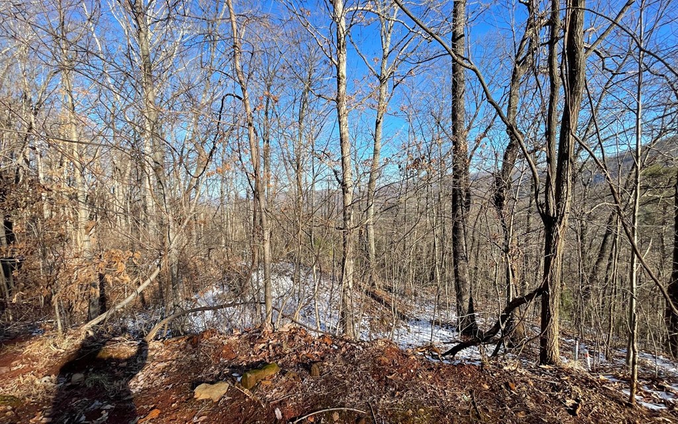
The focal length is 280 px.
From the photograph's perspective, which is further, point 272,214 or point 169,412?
point 272,214

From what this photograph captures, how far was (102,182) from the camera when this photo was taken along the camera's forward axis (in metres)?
4.28

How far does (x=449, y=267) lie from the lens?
34.0 feet

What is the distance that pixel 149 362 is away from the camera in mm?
3295

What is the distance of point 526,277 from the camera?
5.79 meters

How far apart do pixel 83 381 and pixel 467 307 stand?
6.61 metres

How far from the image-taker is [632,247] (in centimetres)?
248

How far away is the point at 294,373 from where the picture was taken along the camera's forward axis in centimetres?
274

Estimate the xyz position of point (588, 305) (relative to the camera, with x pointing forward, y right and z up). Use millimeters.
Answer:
(5914, 5265, -1959)

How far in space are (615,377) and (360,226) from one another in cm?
333

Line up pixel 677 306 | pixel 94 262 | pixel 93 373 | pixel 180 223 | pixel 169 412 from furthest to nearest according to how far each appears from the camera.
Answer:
pixel 677 306 → pixel 180 223 → pixel 94 262 → pixel 93 373 → pixel 169 412

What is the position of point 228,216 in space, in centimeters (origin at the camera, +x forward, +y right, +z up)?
(986, -387, -15)

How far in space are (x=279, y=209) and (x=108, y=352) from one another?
9.78ft

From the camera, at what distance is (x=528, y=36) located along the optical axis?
3738 millimetres

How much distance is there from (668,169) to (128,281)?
13568 mm

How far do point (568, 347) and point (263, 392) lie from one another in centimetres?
664

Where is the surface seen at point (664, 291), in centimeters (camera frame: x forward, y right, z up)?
(234, 271, -66)

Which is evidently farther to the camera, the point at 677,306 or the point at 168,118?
the point at 677,306

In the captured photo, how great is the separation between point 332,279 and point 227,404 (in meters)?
2.81

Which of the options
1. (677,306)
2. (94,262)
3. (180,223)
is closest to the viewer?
(94,262)

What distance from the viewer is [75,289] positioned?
437cm

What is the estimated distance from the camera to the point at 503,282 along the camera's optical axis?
6.99m

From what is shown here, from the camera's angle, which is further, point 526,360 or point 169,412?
point 526,360
